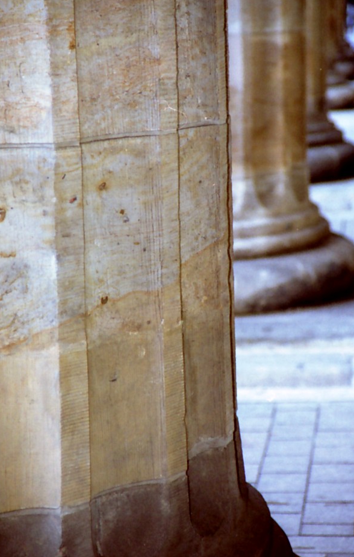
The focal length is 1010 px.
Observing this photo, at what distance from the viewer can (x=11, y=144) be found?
217 cm

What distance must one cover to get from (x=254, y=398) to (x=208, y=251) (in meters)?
2.53

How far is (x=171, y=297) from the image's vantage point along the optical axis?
2.40m

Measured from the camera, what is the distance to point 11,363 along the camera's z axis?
2.28 metres

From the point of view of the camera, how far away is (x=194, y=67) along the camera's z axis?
7.80 feet

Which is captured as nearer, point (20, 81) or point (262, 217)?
point (20, 81)

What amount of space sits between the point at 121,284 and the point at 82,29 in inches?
22.8

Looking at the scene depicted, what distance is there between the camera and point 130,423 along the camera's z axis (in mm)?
2417

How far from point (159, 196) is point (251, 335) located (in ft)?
11.0

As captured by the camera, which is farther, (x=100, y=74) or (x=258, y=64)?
(x=258, y=64)

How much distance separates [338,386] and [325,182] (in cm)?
569

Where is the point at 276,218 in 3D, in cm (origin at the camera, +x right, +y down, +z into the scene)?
(61, -37, 618)

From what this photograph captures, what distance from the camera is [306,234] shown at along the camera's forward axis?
6.23 m

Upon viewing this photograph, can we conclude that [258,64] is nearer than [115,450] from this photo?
No

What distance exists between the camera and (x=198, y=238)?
8.08 feet

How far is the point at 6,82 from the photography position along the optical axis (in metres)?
2.16

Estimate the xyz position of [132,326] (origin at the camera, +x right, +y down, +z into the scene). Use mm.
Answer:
(-105, 113, 2364)

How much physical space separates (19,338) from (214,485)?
71 centimetres

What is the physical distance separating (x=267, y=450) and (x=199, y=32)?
7.68ft

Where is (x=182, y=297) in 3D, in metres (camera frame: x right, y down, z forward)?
(0.01, 0.05, 2.44)

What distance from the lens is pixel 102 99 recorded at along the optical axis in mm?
2222
